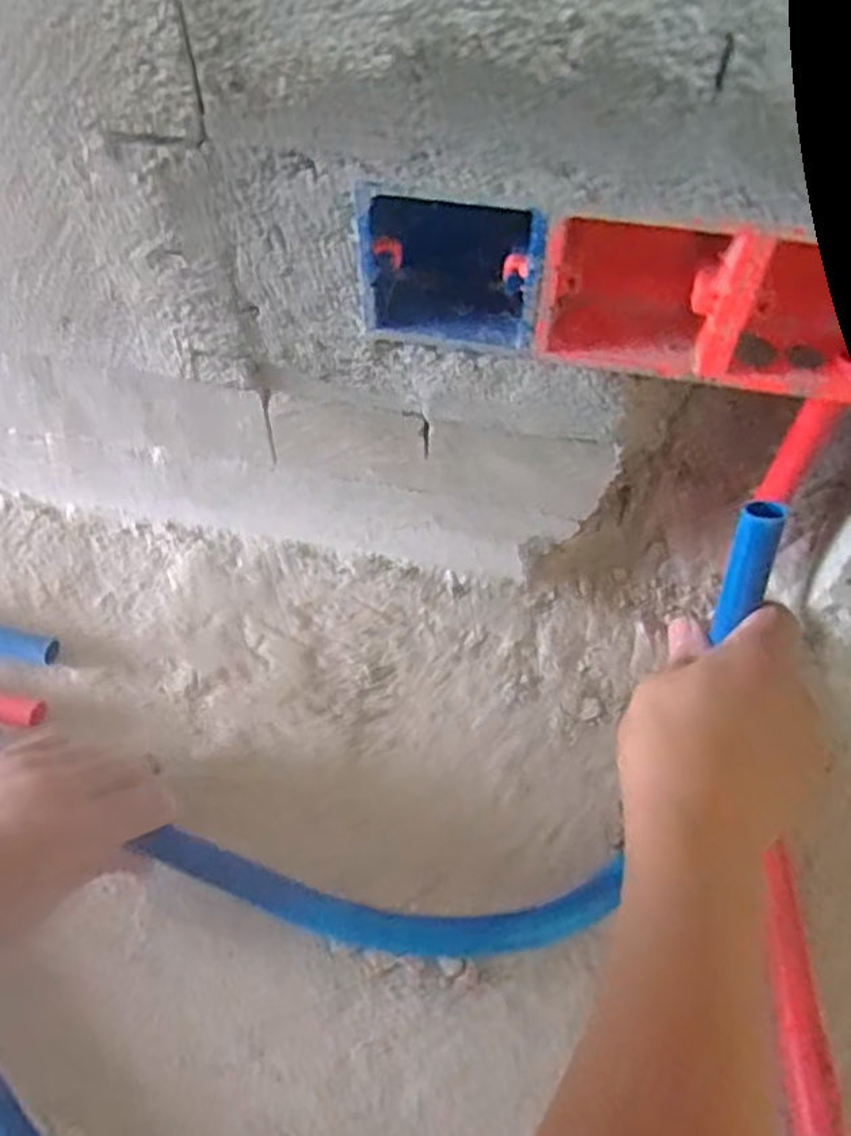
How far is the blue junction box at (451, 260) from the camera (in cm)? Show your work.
Edge pixels: (357, 268), (543, 268)
True size ≈ 9.0 cm
Size in pixels = 543 - 357 = 186 px
Focal length ≈ 800 px
Depth = focal length · true size / size in pixels = 800 · 9.0 / 186 = 38.7 cm
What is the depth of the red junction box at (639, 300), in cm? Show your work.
Edge pixels: (541, 282), (753, 309)
True size ≈ 10.2 cm
Size in pixels = √((753 - 541)² + (309 - 282)²) = 214 px
Depth = focal length · true size / size in pixels = 800 · 10.2 / 214 = 38.1 cm
